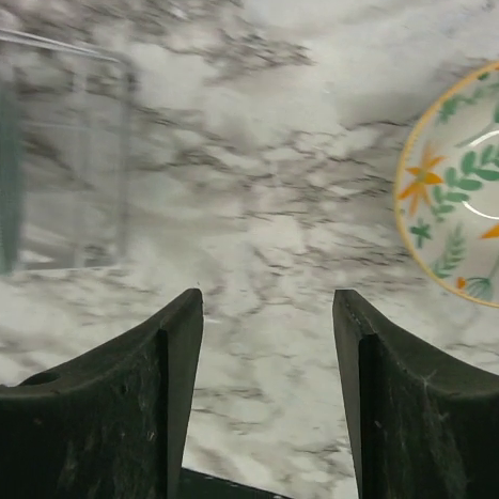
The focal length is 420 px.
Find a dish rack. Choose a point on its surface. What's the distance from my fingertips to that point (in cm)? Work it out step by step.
Where the fingertips would meet: pixel (268, 296), depth ≈ 14.9 cm
Dish rack: pixel (73, 88), depth ≈ 30.0 cm
Forward = object depth − fingertip depth = 30.0 − 14.9 = 15.1 cm
Right of the fingertips ≈ -14.7 cm
Down from the fingertips ≈ -13.1 cm
Straight-line distance = √(forward² + right² + down²) = √(15.1² + (-14.7)² + (-13.1)²) = 24.8 cm
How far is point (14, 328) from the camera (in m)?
0.397
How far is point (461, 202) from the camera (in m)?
0.246
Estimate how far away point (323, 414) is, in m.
0.350
